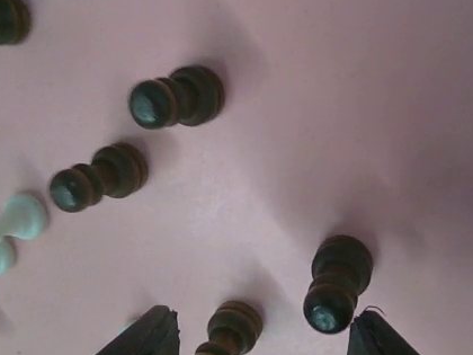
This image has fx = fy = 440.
| the dark pawn at (344, 260) left-right relation to gripper | right |
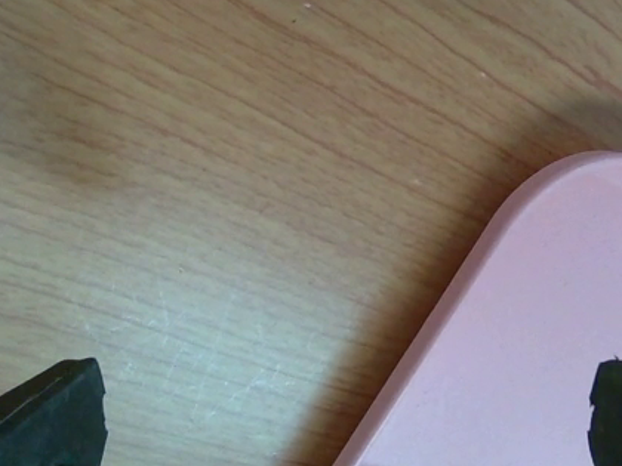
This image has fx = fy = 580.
| the pink tray at (604, 259) left-right relation to gripper | right |
